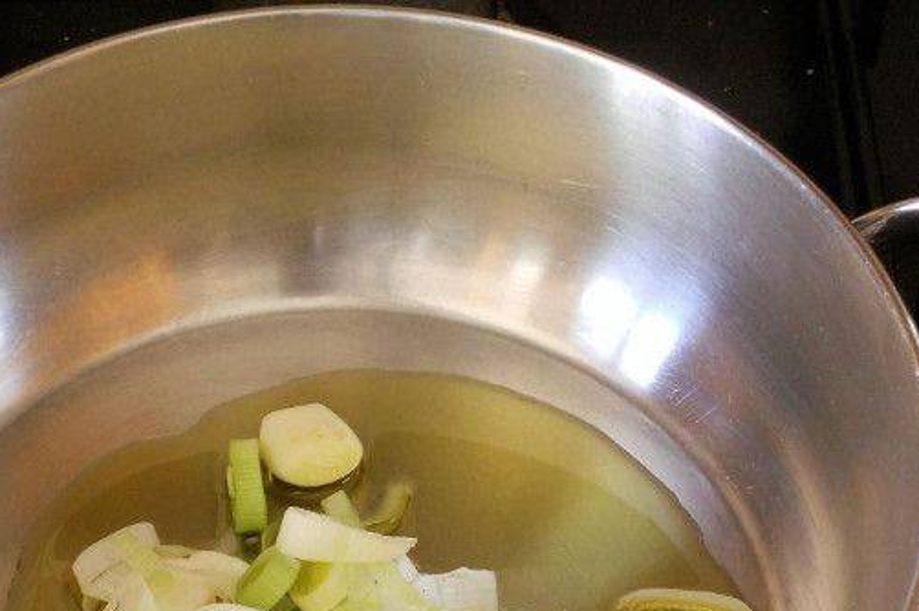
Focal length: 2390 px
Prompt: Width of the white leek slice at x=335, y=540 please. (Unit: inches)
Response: 0.3 inches.

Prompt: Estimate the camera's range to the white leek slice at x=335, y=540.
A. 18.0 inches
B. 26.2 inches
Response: A

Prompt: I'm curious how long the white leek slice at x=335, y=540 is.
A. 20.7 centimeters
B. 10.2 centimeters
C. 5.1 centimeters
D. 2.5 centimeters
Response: D

